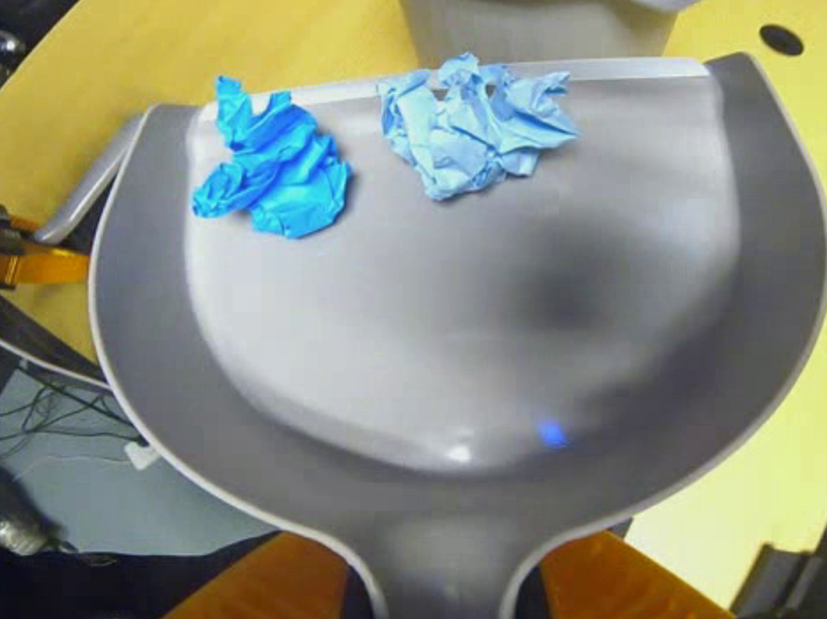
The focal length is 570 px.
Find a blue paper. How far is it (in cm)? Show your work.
Pixel: (474, 132)
Edges: (391, 146), (563, 93)
Size in pixels = √((563 − 391)² + (146 − 93)²) = 180 px
True size ≈ 5.3 cm
Depth = focal length × true size ÷ size in pixels = 570 × 5.3 ÷ 180 = 16.8 cm
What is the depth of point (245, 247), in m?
0.163
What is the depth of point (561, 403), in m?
0.136
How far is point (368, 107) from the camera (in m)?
0.167
